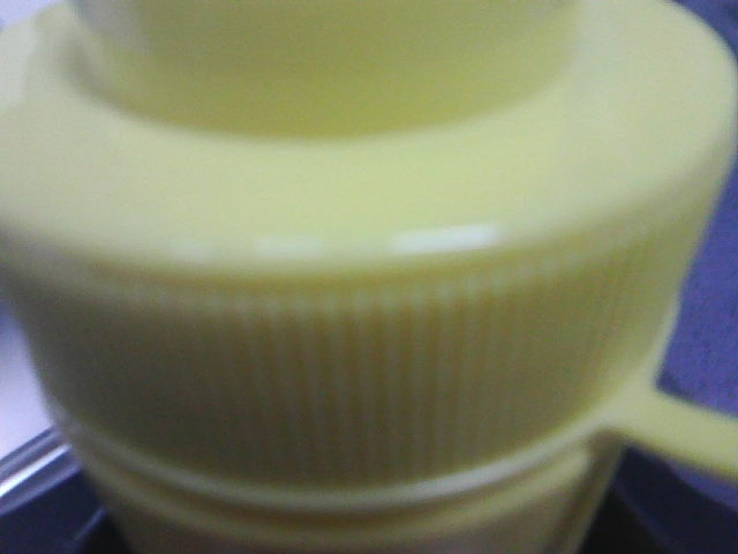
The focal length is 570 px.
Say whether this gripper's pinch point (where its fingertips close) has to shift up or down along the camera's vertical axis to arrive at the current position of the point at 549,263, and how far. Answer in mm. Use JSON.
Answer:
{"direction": "up", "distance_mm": 32}

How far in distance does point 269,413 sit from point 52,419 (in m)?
0.159

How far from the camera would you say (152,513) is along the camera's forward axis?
2.59 inches

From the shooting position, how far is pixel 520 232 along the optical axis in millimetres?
80

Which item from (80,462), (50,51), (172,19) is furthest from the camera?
(50,51)

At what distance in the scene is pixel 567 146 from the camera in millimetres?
96

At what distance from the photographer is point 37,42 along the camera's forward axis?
0.602ft

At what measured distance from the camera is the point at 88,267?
0.070m

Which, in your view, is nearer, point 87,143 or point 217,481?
point 217,481

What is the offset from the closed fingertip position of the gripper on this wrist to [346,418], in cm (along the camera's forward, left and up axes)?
(-4.6, 0.5, 1.3)

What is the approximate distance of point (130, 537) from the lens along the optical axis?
62 mm

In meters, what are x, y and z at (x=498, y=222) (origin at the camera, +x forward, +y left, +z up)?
(0.079, -0.019, 0.006)

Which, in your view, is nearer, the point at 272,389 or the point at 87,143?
the point at 272,389

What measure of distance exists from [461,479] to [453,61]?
116 mm

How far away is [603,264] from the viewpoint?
0.306ft

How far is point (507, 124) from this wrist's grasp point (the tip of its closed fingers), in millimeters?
100

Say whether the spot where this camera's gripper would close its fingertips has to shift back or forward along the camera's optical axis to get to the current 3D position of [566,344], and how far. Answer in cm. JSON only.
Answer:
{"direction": "back", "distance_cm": 3.6}

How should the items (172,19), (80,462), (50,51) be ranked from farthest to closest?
1. (50,51)
2. (172,19)
3. (80,462)

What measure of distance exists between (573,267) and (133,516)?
0.066 metres

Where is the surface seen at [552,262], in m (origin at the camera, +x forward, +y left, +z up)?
(0.080, -0.026, 0.000)

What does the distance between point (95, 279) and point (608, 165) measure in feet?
0.281

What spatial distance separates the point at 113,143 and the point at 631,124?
130 mm

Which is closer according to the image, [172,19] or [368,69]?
[368,69]

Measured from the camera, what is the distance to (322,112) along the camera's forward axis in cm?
7.6

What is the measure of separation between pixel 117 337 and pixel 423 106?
51 mm

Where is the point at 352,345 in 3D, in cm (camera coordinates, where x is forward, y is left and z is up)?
(6.9, 0.2, -1.0)

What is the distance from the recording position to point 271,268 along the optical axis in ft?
0.220
